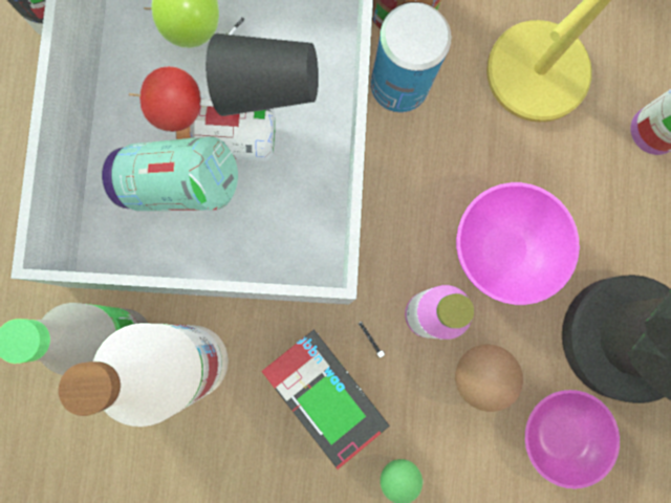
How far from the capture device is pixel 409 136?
2.254ft

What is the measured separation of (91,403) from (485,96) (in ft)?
1.741

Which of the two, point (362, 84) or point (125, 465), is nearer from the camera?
point (362, 84)

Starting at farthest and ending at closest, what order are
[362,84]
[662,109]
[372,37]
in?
[372,37] → [662,109] → [362,84]

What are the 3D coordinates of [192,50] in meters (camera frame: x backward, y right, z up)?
(-0.689, -0.160, 0.224)

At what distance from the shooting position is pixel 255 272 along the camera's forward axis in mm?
660

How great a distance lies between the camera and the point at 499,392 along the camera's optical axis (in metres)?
0.591

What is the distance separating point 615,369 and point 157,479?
0.480 metres

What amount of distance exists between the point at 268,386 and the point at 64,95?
0.354 metres

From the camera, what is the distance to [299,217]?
0.669 metres

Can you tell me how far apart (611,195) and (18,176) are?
2.132 ft

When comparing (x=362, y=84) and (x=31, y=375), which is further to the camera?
(x=31, y=375)

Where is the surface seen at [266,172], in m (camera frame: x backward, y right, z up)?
(-0.674, -0.075, 0.086)

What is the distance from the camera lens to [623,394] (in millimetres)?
623

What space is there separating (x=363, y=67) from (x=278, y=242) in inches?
8.09

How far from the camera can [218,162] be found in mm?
580

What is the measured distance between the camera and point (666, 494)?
647 millimetres

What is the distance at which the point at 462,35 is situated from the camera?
2.310ft

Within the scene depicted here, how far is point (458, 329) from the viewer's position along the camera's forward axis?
549mm

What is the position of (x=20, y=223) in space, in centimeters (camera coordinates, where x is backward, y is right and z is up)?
(-54.2, -27.6, 2.4)

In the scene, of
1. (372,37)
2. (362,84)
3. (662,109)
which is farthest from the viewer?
(372,37)

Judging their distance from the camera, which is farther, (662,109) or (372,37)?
(372,37)

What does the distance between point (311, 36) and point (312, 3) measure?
0.039 m
